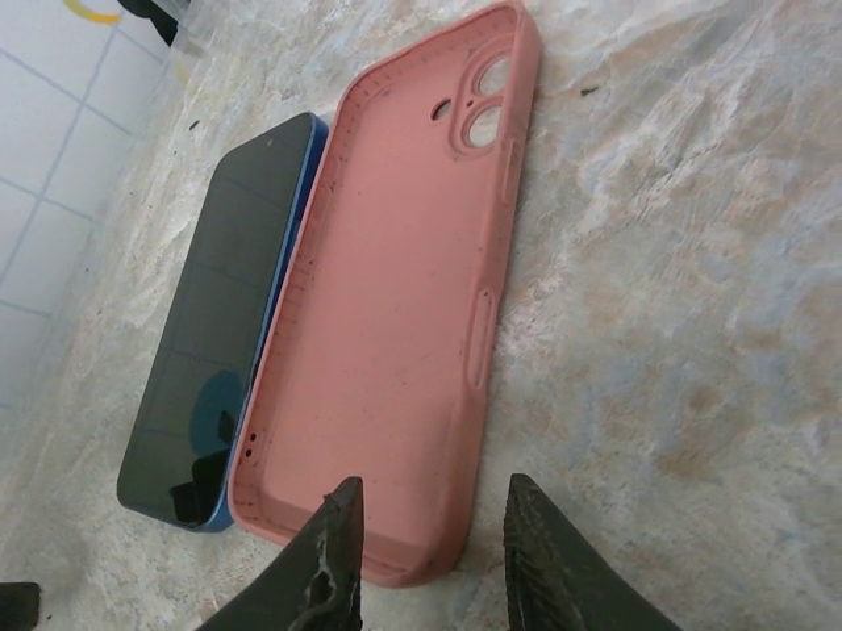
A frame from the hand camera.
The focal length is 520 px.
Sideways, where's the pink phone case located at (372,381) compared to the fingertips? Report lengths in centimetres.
left 1.6 centimetres
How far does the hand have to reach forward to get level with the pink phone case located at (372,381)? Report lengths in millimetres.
42 millimetres
